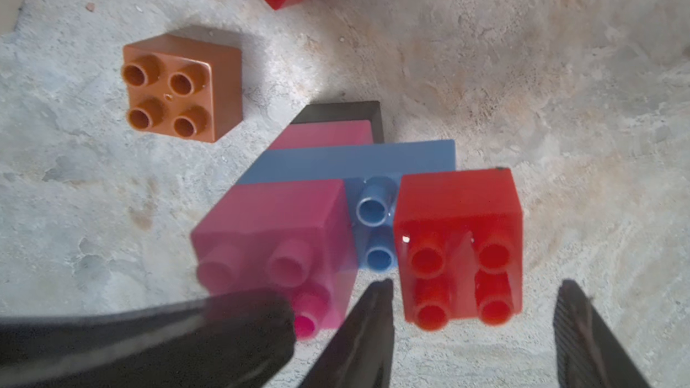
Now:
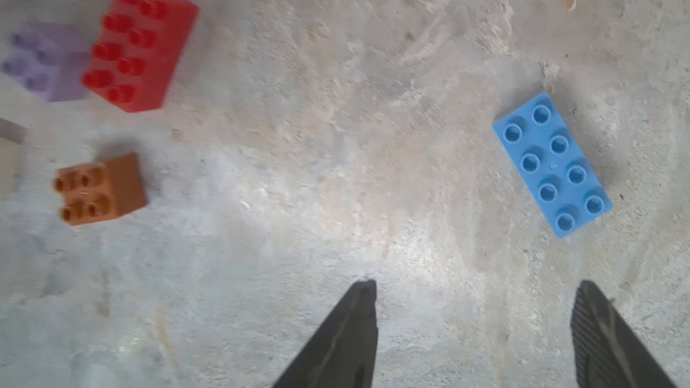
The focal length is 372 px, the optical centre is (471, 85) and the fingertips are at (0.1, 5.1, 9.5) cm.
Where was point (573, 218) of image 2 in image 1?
out of view
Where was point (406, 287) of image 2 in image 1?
[540, 299]
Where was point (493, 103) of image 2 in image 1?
out of view
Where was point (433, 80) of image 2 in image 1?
[685, 112]
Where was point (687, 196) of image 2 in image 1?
out of view
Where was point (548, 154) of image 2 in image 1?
out of view
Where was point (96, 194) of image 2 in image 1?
[188, 103]
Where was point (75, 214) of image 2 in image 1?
[151, 120]
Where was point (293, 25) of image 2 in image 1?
out of view
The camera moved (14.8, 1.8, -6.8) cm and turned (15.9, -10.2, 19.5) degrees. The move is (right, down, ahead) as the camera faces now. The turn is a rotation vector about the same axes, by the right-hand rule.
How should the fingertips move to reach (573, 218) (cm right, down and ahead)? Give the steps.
Match in image 1: out of view, so can't triangulate
Estimated depth: about 18.2 cm
Right of the camera: about 5.0 cm
Down from the camera: about 6.0 cm
Offset = (right, down, depth) - fingertips = (5.0, 6.0, 18.2) - (0.1, 5.1, 9.5) = (4.9, 0.9, 8.7) cm
Between the fingers? no
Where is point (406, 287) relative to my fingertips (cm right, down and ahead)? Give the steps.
Match in image 1: (540, 299)
Lens distortion: small
With the camera's turn undone = (540, 299) rotated by (-15.9, 10.2, -19.5) degrees = (750, 428)
Shift in x = 750 - 406 = 344 px
Pixels from centre = 750 - 471 = 279 px
Depth = (focal length * move right - pixels from centre * move ahead) / shift = (372 * 14.8 - 279 * (-6.8)) / 344 = (5505.6 - (-1897.2)) / 344 = 7402.8 / 344 = 21.5 cm
Right of the camera: about -3.7 cm
Down from the camera: about 10.9 cm
Offset = (right, down, depth) - fingertips = (-3.7, 10.9, 21.5) - (0.1, 5.1, 9.5) = (-3.8, 5.8, 12.0) cm
Between the fingers? no
